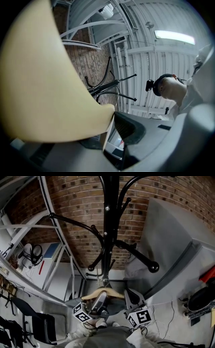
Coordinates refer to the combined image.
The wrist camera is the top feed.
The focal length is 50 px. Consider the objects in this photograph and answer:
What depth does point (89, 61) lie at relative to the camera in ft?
2.49

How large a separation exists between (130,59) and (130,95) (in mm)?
1098

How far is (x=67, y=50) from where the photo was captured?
0.45m

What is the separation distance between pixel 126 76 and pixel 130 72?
0.34m

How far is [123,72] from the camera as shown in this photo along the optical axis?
49.69 inches

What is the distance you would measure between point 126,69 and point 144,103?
1399 mm

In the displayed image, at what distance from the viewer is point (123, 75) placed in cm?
128.6

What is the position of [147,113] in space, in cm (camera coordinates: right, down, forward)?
(159.7, 108.0, 159.5)

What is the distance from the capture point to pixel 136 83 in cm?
152.8

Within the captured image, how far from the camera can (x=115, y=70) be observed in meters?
1.42

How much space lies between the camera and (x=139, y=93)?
157.7cm

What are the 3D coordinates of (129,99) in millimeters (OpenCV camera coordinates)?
(652, 411, 1468)

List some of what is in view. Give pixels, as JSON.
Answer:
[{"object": "pale wooden hanger", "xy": [43, 84]}]

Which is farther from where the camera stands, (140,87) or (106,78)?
(140,87)

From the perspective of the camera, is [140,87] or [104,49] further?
[140,87]

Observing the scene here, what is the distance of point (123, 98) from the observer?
1571mm

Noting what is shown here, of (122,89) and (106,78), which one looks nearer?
(106,78)

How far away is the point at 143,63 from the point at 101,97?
147.3cm
